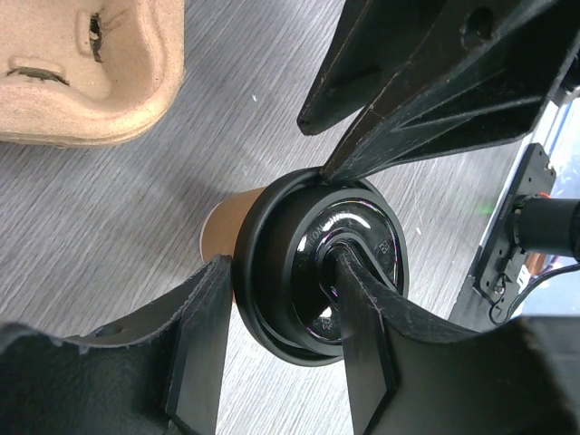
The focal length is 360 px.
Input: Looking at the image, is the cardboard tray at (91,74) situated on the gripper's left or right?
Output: left
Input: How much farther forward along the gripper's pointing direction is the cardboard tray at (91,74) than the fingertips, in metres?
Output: 0.076
